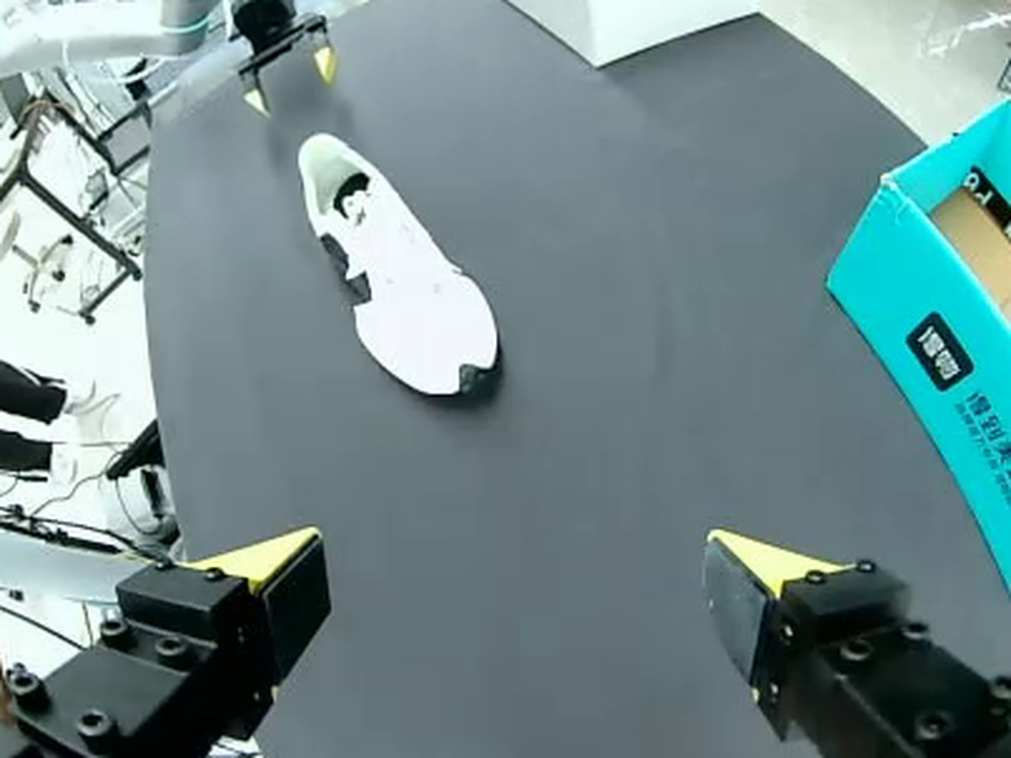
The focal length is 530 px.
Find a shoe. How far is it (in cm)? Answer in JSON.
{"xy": [425, 322], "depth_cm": 44.0}
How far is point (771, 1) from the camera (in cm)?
183.1
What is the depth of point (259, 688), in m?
0.073
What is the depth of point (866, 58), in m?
1.612
